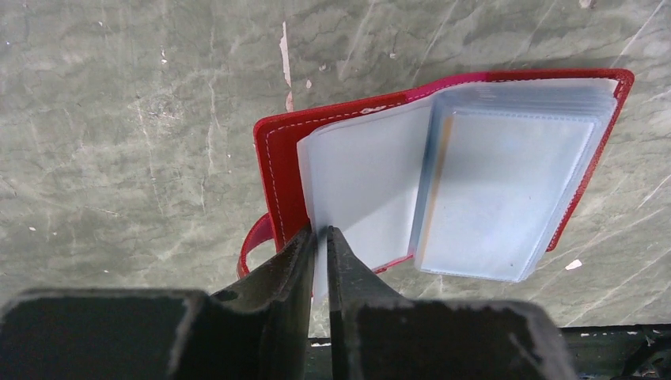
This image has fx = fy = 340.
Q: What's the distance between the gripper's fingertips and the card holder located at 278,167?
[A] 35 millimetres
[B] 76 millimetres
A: A
